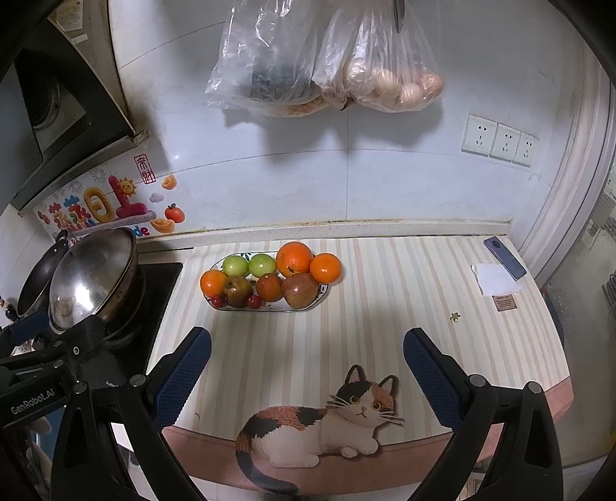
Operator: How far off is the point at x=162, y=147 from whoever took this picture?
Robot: 40 centimetres.
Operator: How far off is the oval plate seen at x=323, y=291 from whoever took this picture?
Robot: 46 centimetres.
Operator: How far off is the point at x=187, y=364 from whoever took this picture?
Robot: 9 centimetres.
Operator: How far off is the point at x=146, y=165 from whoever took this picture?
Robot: 43 centimetres.
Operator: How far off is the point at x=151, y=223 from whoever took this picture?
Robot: 57 centimetres.
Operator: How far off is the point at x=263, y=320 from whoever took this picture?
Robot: 46 centimetres.
